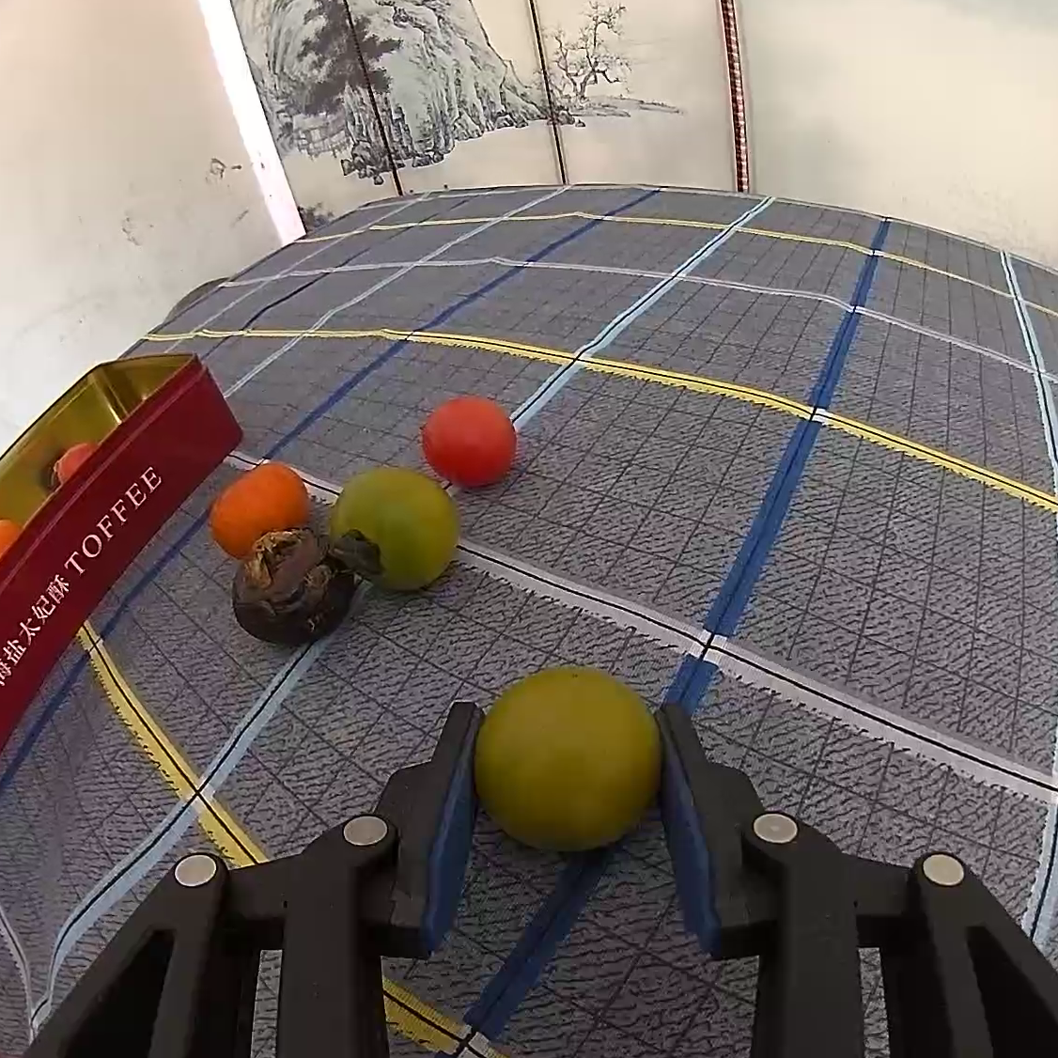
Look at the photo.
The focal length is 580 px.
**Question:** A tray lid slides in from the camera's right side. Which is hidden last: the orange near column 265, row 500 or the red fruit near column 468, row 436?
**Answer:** the orange

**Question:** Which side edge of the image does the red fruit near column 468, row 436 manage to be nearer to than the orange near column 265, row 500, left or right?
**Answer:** right

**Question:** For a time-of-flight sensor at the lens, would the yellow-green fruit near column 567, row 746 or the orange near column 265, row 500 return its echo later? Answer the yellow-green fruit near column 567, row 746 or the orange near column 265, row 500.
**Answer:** the orange

